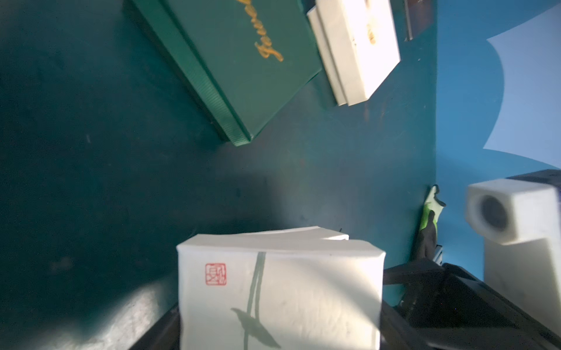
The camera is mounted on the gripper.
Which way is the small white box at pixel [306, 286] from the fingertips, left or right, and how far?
About 11 mm right.
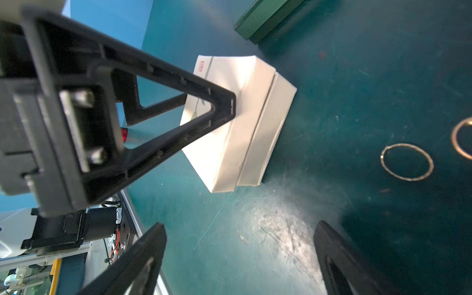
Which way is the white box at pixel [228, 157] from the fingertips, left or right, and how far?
About 10 mm left.
